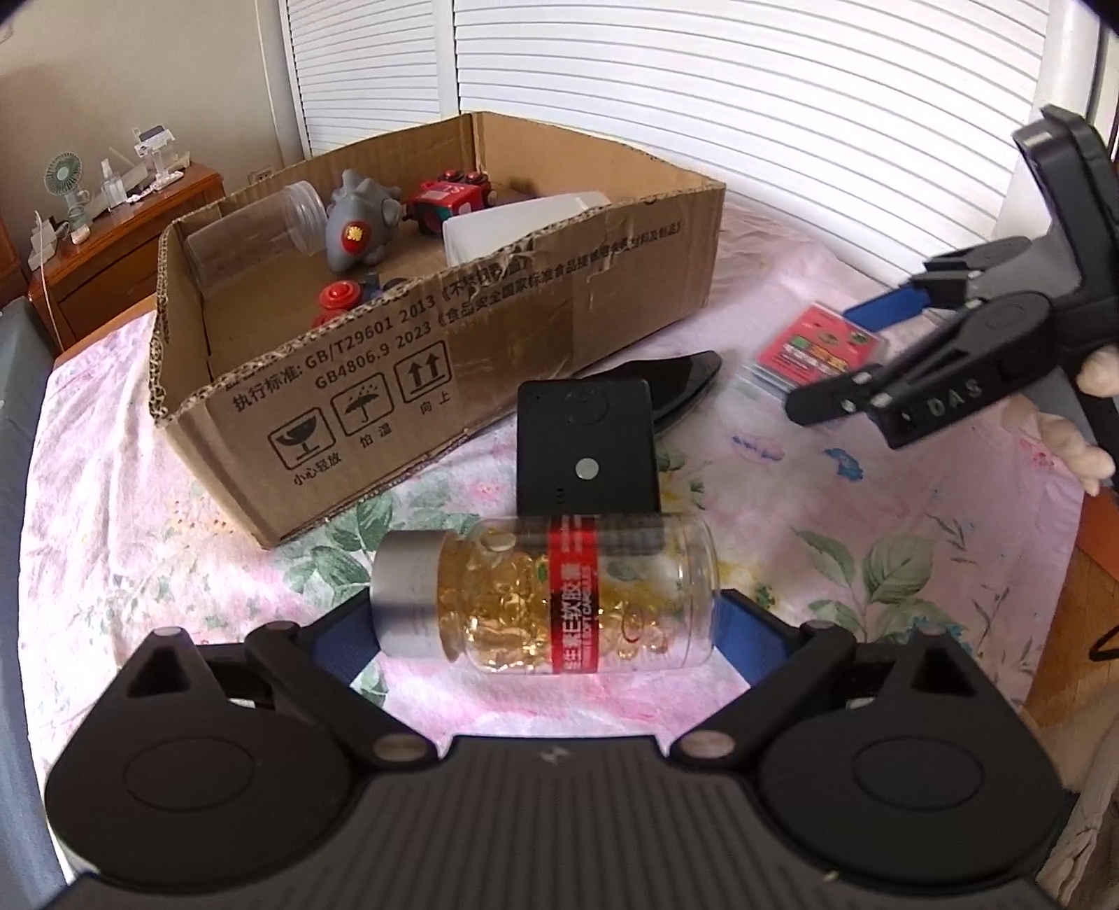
Question: If you convert top-origin pixel y to y-up coordinates using y' = height - y, which has the larger y', the jar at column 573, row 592 or the red toy car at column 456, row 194?
A: the red toy car
B: the jar
Answer: A

Question: For which would a laser rangefinder at the camera measure a longer light flight time: the jar or the red toy car?
A: the red toy car
B: the jar
Answer: A

Question: If a robot cleared objects in order of distance from the camera, nearest first, would the red toy car be cleared before the jar?
A: no
B: yes
Answer: A

